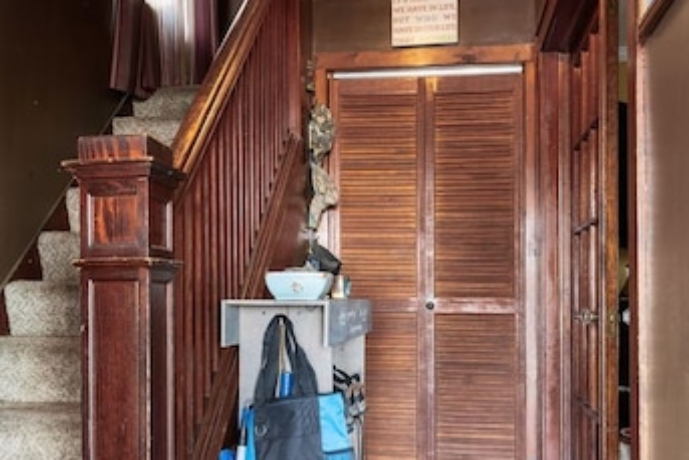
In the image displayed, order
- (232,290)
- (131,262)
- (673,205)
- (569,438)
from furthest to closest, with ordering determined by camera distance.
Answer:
(569,438)
(232,290)
(131,262)
(673,205)

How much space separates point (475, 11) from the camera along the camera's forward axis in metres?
3.55

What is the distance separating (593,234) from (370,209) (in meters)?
1.20

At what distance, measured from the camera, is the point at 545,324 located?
327 centimetres

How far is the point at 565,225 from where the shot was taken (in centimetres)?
319

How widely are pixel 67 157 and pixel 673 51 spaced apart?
8.45 ft

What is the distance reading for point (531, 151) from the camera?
11.2 ft

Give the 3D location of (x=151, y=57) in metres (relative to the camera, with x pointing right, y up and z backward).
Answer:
(-0.94, 0.83, -3.53)

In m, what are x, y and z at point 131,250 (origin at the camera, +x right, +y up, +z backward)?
(-0.48, -0.05, -1.58)

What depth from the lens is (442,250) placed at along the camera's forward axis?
137 inches

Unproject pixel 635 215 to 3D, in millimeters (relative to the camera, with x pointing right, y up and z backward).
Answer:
(607, 27, -1502)

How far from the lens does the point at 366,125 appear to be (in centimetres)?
359

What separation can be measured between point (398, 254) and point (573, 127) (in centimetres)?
99

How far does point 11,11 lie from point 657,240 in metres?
2.53

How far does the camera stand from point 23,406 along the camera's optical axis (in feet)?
7.56

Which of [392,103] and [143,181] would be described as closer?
[143,181]

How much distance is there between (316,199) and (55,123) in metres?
1.19

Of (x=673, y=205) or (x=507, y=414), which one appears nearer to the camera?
(x=673, y=205)

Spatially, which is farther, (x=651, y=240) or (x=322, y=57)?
(x=322, y=57)

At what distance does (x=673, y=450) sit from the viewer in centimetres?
128

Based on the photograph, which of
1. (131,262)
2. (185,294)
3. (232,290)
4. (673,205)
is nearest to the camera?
(673,205)

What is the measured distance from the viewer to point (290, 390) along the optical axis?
6.98 feet

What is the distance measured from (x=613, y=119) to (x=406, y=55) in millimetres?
1353
